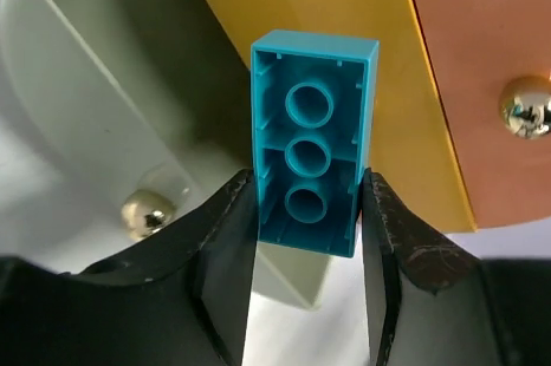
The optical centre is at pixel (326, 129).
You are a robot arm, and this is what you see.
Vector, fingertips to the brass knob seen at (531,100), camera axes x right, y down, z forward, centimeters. [8.1, -2.7, 2.2]
